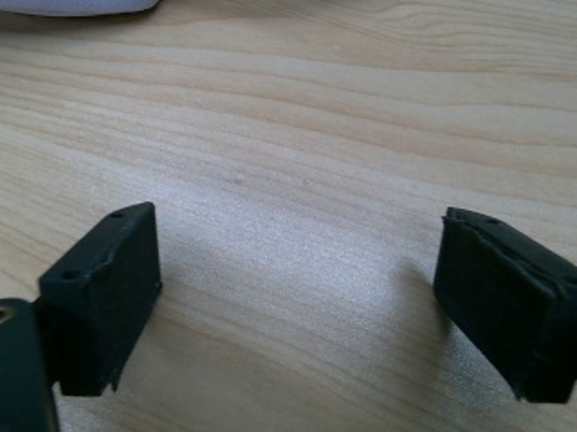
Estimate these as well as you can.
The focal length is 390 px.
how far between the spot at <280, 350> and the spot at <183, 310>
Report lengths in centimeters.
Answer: My estimate is 2.6 cm.
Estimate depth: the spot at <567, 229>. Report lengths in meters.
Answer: About 0.117 m from the camera.
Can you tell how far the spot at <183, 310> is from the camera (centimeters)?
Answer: Somewhere near 9.8 cm.
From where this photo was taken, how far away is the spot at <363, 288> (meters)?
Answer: Estimated at 0.104 m.
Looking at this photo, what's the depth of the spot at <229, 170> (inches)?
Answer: Looks like 4.7 in.
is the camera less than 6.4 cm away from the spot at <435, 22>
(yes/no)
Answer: No
